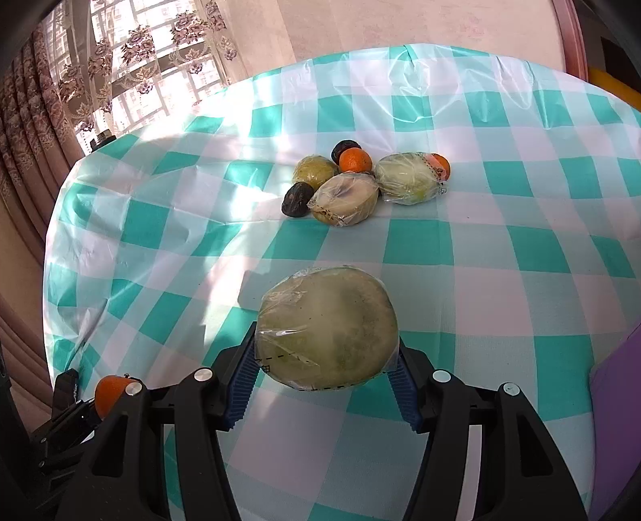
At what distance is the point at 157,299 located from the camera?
21.2 cm

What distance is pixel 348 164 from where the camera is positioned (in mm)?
285

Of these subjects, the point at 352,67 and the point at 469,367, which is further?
the point at 352,67

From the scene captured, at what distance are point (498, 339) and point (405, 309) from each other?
2.66 inches

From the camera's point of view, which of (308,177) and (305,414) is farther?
(308,177)

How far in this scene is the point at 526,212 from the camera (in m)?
0.188

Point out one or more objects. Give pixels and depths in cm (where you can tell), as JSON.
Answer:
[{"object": "glossy checked tablecloth", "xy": [502, 249], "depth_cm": 16.8}, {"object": "curtained window", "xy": [131, 67]}]

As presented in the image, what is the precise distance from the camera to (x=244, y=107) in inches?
11.72

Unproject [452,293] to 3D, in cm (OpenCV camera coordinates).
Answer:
(9.2, 2.2, 15.4)

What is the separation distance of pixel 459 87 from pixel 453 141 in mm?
87

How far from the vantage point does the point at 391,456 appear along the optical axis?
86mm

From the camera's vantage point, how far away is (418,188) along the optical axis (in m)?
0.225

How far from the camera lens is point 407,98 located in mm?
268

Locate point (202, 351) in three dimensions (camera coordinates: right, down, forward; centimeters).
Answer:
(-8.5, 6.5, 15.6)

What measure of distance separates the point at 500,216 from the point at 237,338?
0.255m

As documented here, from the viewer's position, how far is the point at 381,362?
9.1 centimetres

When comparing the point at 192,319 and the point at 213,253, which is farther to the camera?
the point at 213,253

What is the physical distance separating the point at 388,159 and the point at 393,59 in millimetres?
169
